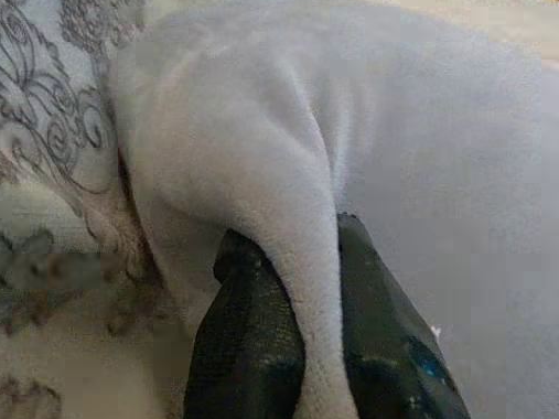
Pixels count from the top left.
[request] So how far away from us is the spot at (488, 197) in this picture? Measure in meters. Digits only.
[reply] 0.105
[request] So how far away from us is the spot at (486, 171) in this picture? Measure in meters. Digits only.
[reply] 0.109
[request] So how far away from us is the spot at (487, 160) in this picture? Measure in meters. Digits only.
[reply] 0.111
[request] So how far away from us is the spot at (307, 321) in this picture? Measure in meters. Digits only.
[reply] 0.064
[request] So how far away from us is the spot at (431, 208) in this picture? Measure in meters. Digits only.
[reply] 0.107
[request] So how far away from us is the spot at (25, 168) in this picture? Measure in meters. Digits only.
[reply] 0.126
